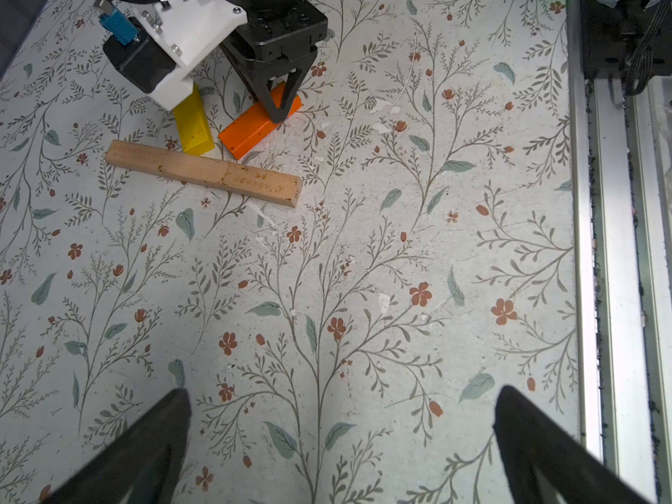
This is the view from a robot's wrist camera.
The side-to-side move that centers the gripper on the tan wooden plank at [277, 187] is 0.058 meters left.
Centering the tool tip on the orange block at [252, 126] calls for a sideways translation of 0.087 meters left.
The side of the gripper that the yellow block at [194, 131] is on is the left.
